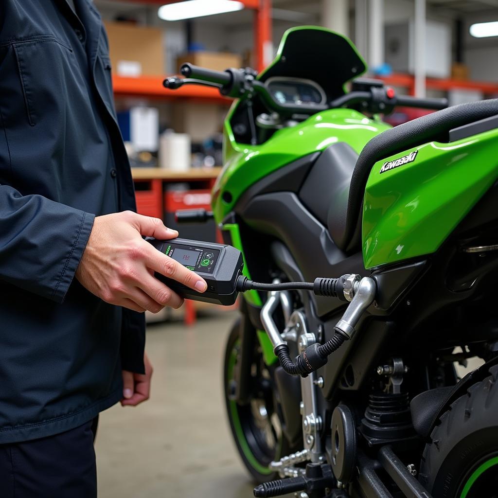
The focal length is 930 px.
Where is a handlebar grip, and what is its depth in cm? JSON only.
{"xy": [421, 102], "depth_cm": 257.1}
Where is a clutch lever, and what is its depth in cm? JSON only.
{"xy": [186, 81], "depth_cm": 219.9}
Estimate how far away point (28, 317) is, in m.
1.808
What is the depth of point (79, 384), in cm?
186.4
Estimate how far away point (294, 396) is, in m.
2.165
